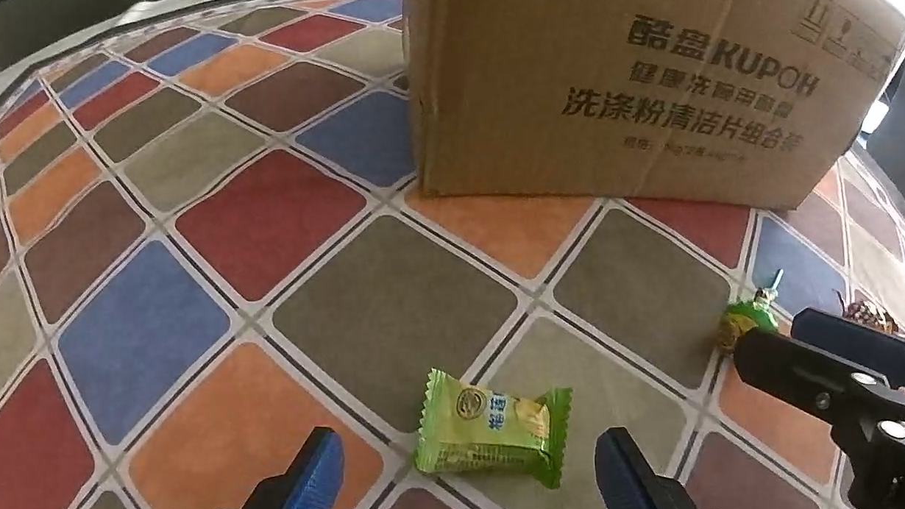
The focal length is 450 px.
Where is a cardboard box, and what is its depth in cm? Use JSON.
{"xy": [615, 28], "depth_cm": 12.2}
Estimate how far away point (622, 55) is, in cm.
13.2
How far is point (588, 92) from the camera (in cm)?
14.6
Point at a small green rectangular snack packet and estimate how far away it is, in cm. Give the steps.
Location: (472, 429)
Opposite edges: (421, 419), (565, 440)
Size in the image = √((565 − 421)² + (440 − 419)²) = 146 px
Physical size ≈ 4.2 cm
Depth = focal length × physical size / size in the image = 450 × 4.2 / 146 = 12.9 cm
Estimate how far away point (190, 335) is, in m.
0.143
